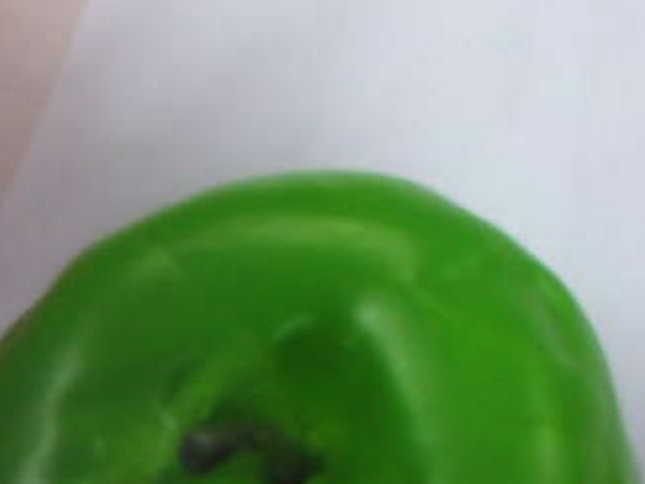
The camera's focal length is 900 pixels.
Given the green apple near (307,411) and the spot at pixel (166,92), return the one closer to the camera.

green apple near (307,411)

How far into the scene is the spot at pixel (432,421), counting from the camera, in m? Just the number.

0.09

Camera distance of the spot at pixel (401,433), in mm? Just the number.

87

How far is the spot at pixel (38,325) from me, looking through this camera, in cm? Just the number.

10

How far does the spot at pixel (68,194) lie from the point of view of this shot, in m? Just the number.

0.18

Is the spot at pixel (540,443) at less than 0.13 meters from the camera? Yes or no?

yes

